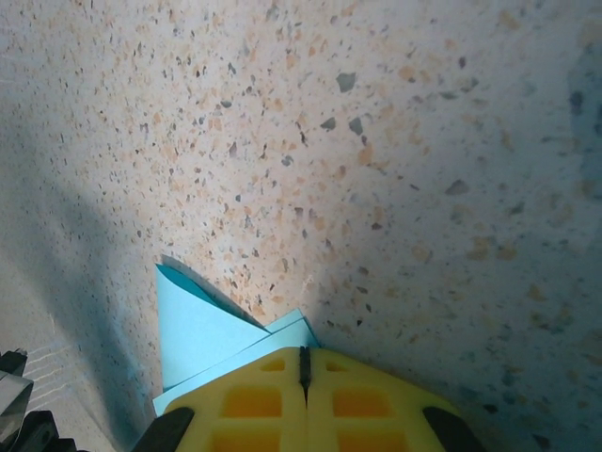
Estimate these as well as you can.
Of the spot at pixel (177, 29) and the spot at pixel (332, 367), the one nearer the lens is the spot at pixel (332, 367).
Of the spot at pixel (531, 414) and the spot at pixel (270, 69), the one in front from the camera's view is the spot at pixel (531, 414).
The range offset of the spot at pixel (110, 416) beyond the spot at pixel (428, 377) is 15.6 centimetres.
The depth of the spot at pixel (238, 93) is 9.3 centimetres.
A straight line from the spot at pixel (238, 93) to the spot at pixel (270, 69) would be 1.2 centimetres long.
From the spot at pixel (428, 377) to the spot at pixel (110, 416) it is 23.1 centimetres.
